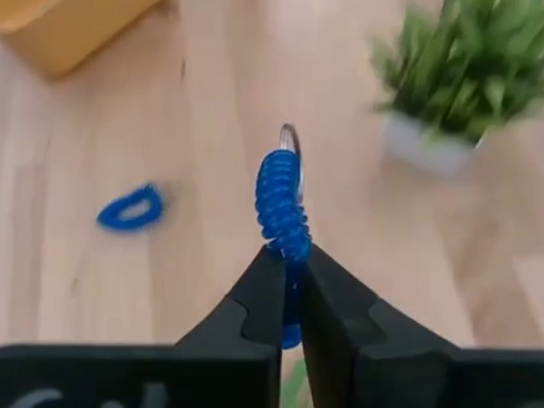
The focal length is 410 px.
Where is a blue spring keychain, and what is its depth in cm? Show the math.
Position in the image: (280, 180)
Opposite edges: (274, 150), (298, 343)
Apparent span = √((298 - 274)² + (343 - 150)²) = 194 px
Physical span ≈ 5.2 cm
Distance from the camera = focal length × physical span / apparent span = 410 × 5.2 / 194 = 11.0 cm
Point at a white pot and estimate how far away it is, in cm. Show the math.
Position in the image: (441, 155)
Opposite edges: (384, 130), (466, 165)
Apparent span = √((466 - 384)² + (165 - 130)²) = 89 px
Physical span ≈ 6.3 cm
Distance from the camera = focal length × physical span / apparent span = 410 × 6.3 / 89 = 29.0 cm
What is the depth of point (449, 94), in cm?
23.7
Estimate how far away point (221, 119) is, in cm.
38.4
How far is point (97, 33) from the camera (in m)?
0.42
